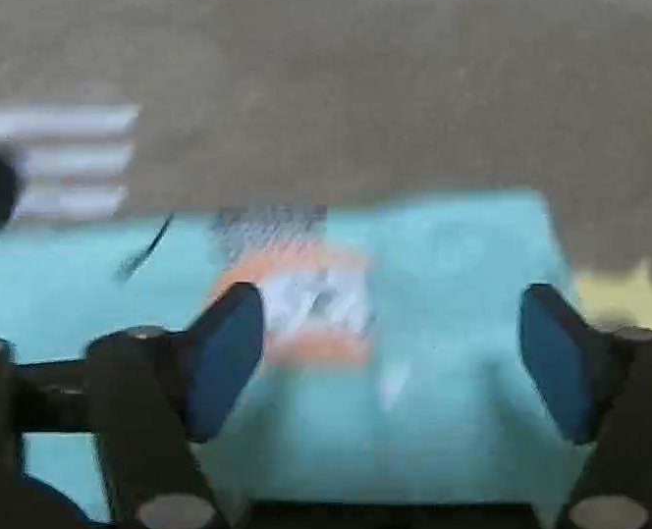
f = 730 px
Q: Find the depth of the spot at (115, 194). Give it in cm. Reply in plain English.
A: The z-distance from the camera to the spot at (115, 194) is 28.5 cm.
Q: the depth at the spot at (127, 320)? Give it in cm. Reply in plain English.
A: The depth of the spot at (127, 320) is 23.8 cm.
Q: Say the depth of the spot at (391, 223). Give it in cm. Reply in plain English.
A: Along the camera's viewing axis, the spot at (391, 223) is 26.8 cm out.
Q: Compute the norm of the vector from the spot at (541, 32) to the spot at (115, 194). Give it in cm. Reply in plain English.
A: The straight-line distance between the spot at (541, 32) and the spot at (115, 194) is 23.8 cm.
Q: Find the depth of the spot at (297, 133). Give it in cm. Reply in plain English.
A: The spot at (297, 133) is at a depth of 31.1 cm.
